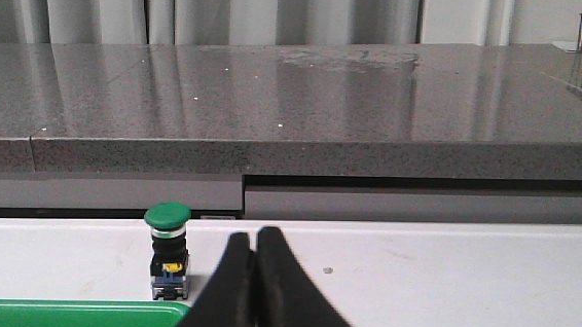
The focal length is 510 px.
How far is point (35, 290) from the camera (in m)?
0.453
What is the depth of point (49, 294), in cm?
44.9
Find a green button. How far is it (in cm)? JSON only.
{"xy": [167, 216], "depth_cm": 42.6}
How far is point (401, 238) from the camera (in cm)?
53.5
